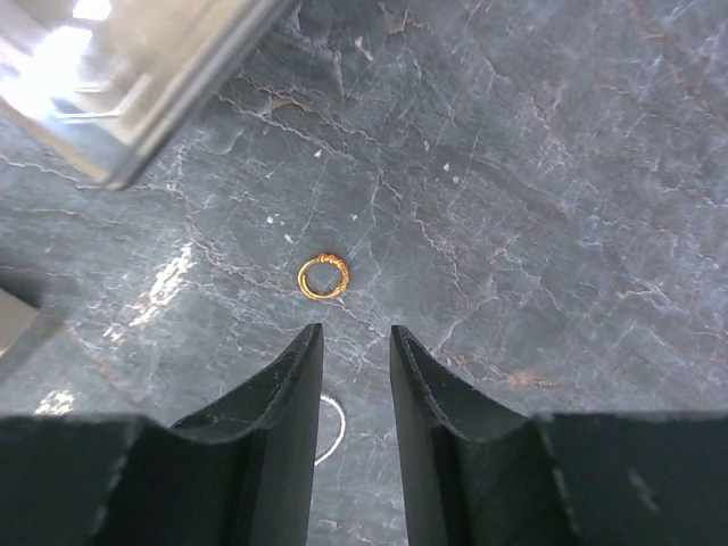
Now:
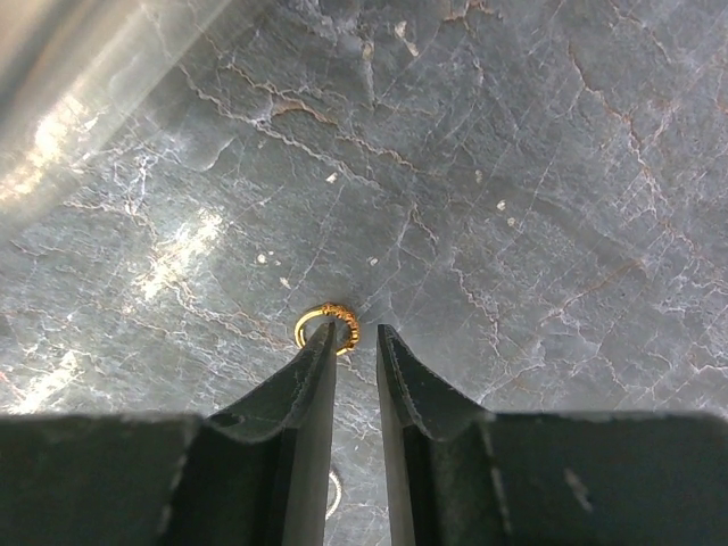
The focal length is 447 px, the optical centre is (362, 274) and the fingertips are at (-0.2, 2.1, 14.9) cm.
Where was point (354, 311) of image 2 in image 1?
[343, 259]
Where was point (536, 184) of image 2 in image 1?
[470, 149]
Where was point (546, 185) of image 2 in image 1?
[478, 150]
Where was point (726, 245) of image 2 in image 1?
[623, 188]
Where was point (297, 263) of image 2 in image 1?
[296, 222]
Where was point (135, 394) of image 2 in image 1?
[175, 340]
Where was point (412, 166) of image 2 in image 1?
[376, 141]
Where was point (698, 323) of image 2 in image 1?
[615, 255]
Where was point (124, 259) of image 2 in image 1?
[166, 227]
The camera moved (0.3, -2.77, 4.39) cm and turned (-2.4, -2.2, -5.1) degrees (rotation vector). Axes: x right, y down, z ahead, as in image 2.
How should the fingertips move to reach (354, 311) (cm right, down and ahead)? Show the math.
Same point in image 1: (343, 259)
Lens distortion: small
With the camera's turn undone = (343, 259) rotated by (2.4, 2.2, 5.1) degrees = (362, 239)
Parallax in y = 239 - 311 = -72 px
Pixels from centre = 239 - 274 = -35 px
Depth = (focal length · move down - pixels from centre · move ahead) / parallax = (447 · (-2.77) - (-35) · 4.39) / (-72) = (-1238.19 - (-153.65)) / (-72) = -1084.54 / (-72) = 15.1 cm
Right of the camera = (x - centre x) · depth / focal length = (354 - 362) · 15.1 / 447 = -0.3 cm
Down from the camera = (y - centre y) · depth / focal length = (311 - 274) · 15.1 / 447 = 1.2 cm
Offset = (right, down, depth) - fingertips = (-0.3, 1.2, 15.1) - (-0.2, 2.1, 14.9) = (-0.1, -0.9, 0.2) cm
Between the fingers? maybe
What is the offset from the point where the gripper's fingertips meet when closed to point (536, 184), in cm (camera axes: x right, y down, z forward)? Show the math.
Same point in image 1: (470, 149)
Lens distortion: small
With the camera's turn undone = (470, 149) rotated by (2.4, 2.2, 5.1) degrees = (502, 138)
Parallax in y = 138 - 184 = -46 px
Pixels from centre = 138 - 274 = -136 px
Depth = (focal length · move down - pixels from centre · move ahead) / parallax = (447 · (-2.77) - (-136) · 4.39) / (-46) = (-1238.19 - (-597.04)) / (-46) = -641.15 / (-46) = 13.9 cm
Right of the camera = (x - centre x) · depth / focal length = (536 - 362) · 13.9 / 447 = 5.4 cm
Down from the camera = (y - centre y) · depth / focal length = (184 - 274) · 13.9 / 447 = -2.8 cm
Offset = (right, down, depth) - fingertips = (5.4, -2.8, 13.9) - (-0.2, 2.1, 14.9) = (5.6, -4.9, -1.0) cm
Between the fingers? no
